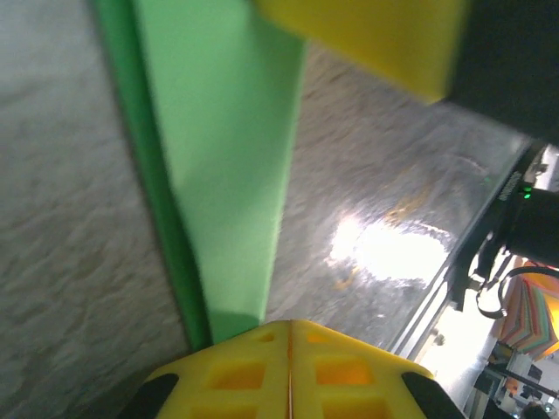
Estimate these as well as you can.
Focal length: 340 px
1. How far back from the lens is the narrow folded strip seen at column 218, row 130? Reply in plain English.
The narrow folded strip seen at column 218, row 130 appears at a camera distance of 6.7 cm.
2. Farther one, the spot at pixel column 525, row 206 or the spot at pixel column 253, row 369? Reply in plain English.
Given the spot at pixel column 525, row 206 and the spot at pixel column 253, row 369, the farther one from the lens is the spot at pixel column 525, row 206.
3. Which is at a greater distance from the camera, the spot at pixel column 432, row 329 or the spot at pixel column 323, row 351? Reply in plain English.
As for the spot at pixel column 432, row 329 and the spot at pixel column 323, row 351, the farther away is the spot at pixel column 432, row 329.
4. Judge whether the spot at pixel column 243, row 204 lies more than 4.8 cm away from the camera. (yes/no)
yes
5. distance from camera to the spot at pixel column 292, row 361? Reply in plain English.
The estimated depth of the spot at pixel column 292, row 361 from the camera is 6.8 cm.
